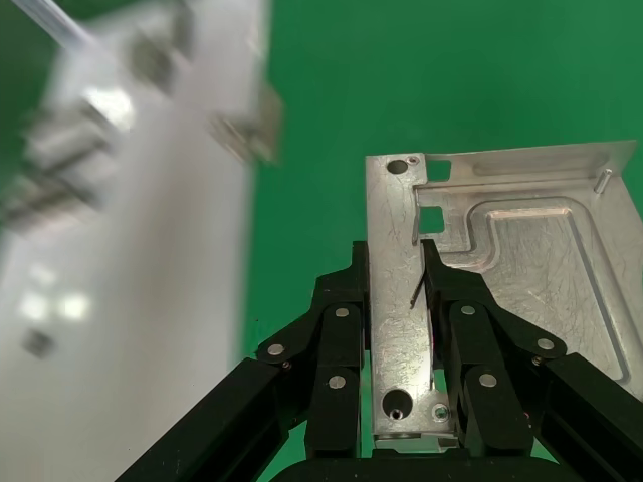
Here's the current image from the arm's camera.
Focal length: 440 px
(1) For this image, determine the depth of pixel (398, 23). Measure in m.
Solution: 0.347 m, roughly.
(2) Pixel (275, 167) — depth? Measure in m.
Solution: About 0.341 m.
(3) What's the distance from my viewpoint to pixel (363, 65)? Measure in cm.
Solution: Depth: 34.5 cm.
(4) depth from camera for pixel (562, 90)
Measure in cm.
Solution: Maybe 27.7 cm.
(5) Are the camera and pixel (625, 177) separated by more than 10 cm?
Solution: Yes
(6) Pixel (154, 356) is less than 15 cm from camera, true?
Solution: No
